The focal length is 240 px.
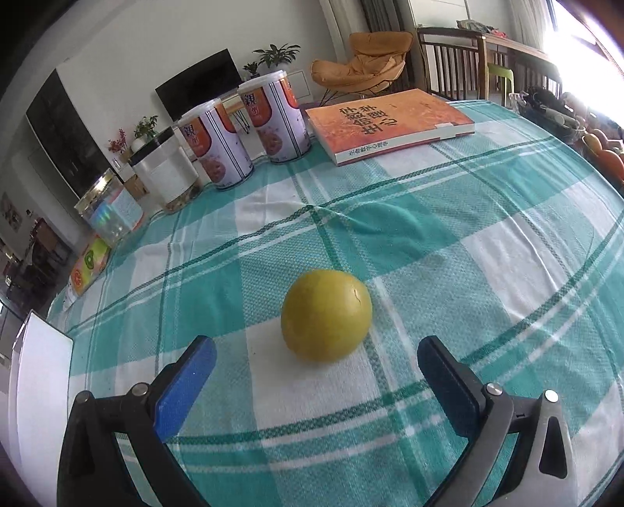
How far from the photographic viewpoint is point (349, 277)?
0.123m

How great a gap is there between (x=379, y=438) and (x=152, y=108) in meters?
3.043

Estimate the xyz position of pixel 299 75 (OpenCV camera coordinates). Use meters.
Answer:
(-0.163, -1.936, 1.829)

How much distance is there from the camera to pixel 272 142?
0.895 ft

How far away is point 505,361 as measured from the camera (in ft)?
0.335

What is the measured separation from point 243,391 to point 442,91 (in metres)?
2.263

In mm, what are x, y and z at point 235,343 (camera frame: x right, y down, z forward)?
(-58, 54, 162)

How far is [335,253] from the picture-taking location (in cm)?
18.4

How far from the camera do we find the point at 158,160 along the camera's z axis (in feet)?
0.836

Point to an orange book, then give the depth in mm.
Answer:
(390, 121), 249 mm

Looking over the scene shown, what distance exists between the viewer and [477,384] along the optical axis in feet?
0.208

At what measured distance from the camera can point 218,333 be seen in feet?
0.561

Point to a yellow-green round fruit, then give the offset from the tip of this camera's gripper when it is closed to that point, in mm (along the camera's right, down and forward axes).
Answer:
[326, 315], offset (4, -15, -18)

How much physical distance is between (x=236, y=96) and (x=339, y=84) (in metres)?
1.213

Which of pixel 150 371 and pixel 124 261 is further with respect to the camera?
pixel 124 261

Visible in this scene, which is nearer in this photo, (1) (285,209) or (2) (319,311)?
(2) (319,311)

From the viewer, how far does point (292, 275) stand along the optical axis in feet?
0.601

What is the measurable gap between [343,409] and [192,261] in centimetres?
20.5

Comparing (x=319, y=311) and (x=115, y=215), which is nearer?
(x=319, y=311)
